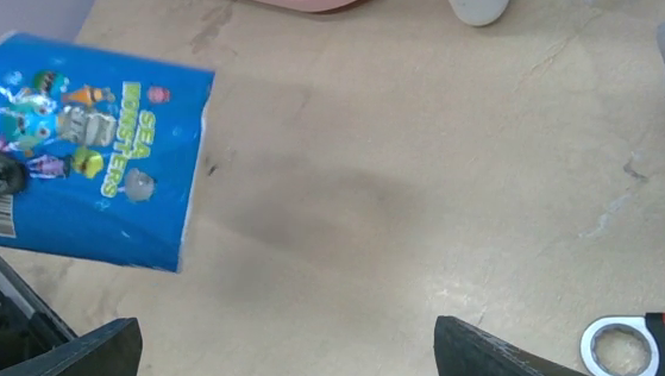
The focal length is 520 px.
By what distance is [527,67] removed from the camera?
31.2cm

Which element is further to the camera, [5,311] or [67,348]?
[5,311]

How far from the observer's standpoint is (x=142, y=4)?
604mm

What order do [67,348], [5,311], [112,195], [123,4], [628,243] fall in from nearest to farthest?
[67,348]
[112,195]
[628,243]
[5,311]
[123,4]

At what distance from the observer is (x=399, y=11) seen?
1.250ft

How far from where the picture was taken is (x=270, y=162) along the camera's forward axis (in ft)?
1.298

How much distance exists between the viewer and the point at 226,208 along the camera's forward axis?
0.402 meters

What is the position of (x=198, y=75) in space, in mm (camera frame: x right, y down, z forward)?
(-64, -54, 243)

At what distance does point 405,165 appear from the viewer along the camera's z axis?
33.1cm

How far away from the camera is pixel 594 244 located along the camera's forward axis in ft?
0.851

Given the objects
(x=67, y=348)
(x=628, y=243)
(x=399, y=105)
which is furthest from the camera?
(x=399, y=105)

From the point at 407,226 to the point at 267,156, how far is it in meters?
0.136

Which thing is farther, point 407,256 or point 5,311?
point 5,311

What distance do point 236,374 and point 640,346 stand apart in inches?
9.19

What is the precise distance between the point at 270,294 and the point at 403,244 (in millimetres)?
101

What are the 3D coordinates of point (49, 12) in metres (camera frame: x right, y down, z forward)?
(-0.383, -0.238, 0.669)

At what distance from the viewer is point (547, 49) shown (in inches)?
12.19

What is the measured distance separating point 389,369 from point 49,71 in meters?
0.229

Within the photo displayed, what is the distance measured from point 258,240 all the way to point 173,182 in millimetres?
158

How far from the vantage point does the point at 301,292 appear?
33.8 centimetres

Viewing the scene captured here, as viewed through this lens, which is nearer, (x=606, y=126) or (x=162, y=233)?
(x=162, y=233)

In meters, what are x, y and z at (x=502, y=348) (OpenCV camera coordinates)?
(0.035, 0.033, 0.110)
